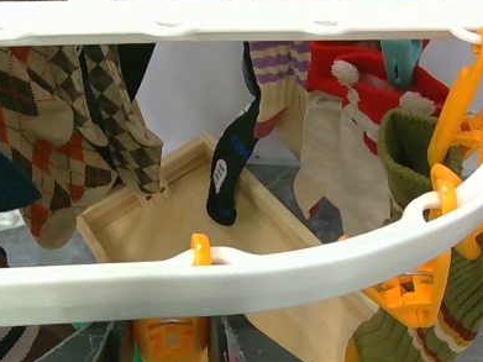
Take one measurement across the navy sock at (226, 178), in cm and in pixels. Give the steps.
Actual size ≈ 15.3 cm
Edge pixels: (215, 220), (245, 111)
Apparent size = √((245 - 215)² + (220 - 111)²) = 113 px
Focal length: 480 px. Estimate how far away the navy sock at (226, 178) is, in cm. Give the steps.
Distance from the camera = focal length × actual size / apparent size = 480 × 15.3 / 113 = 65.0 cm
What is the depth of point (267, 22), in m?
0.193
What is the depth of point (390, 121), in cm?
26.3
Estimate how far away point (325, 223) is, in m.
0.650
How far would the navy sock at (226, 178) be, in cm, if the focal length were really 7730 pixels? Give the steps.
Distance from the camera = focal length × actual size / apparent size = 7730 × 15.3 / 113 = 1046.6 cm
